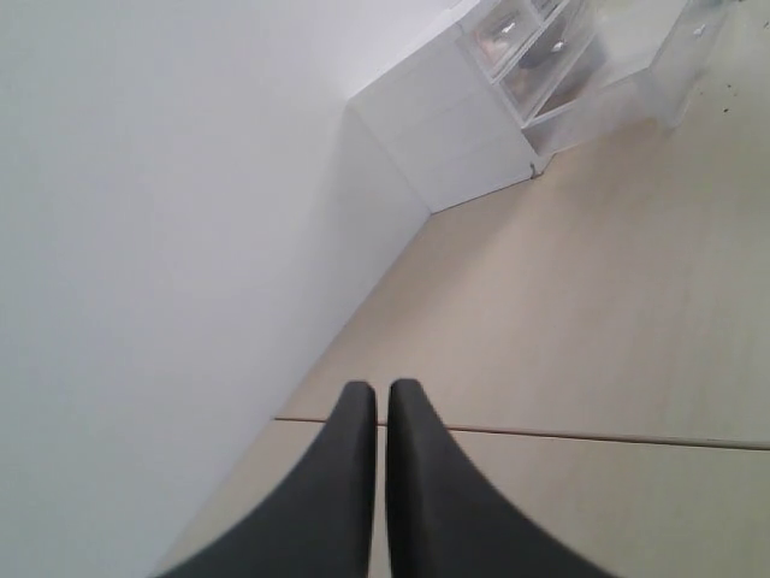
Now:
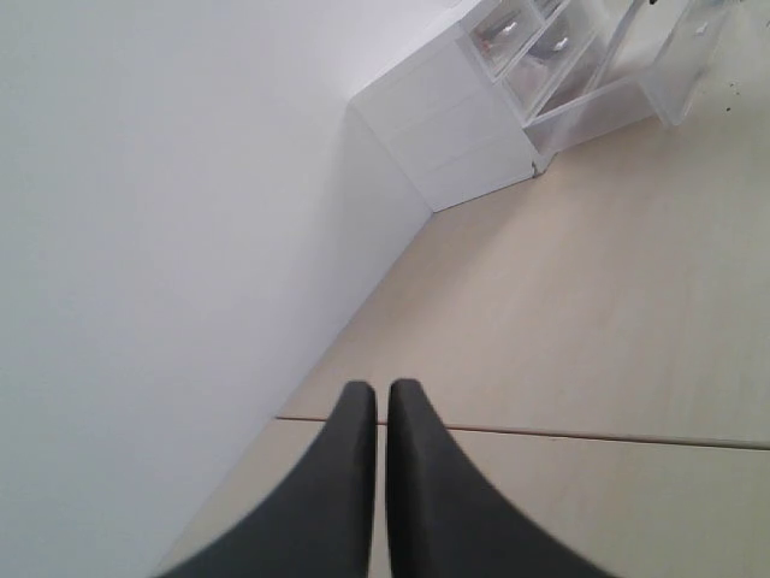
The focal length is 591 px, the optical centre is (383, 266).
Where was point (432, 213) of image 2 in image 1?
[430, 214]
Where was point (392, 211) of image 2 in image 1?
[391, 211]
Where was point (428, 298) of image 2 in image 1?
[427, 298]
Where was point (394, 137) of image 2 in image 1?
[392, 138]
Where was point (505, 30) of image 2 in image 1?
[504, 31]
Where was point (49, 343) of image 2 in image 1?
[49, 344]
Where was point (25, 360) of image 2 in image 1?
[25, 361]
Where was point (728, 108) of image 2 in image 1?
[726, 110]
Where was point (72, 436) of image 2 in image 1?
[72, 437]
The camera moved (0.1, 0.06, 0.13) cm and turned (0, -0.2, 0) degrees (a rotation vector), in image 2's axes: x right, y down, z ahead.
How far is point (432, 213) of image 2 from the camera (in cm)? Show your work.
Same point in image 1: (430, 214)
Lens distortion: small
With the camera's turn undone = (430, 214) rotated by (0, 0.2, 0) degrees = (432, 214)
Parallax in y = 214 - 213 = 1 px, too small to triangulate
Depth by eye ≈ 85.7 cm
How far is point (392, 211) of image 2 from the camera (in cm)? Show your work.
Same point in image 1: (391, 211)
Lens distortion: small
With the camera's turn undone = (391, 211) rotated by (0, 0.2, 0) degrees = (393, 211)
Parallax in x = 393 - 392 = 1 px, too small to triangulate
Depth by eye ≈ 80.2 cm
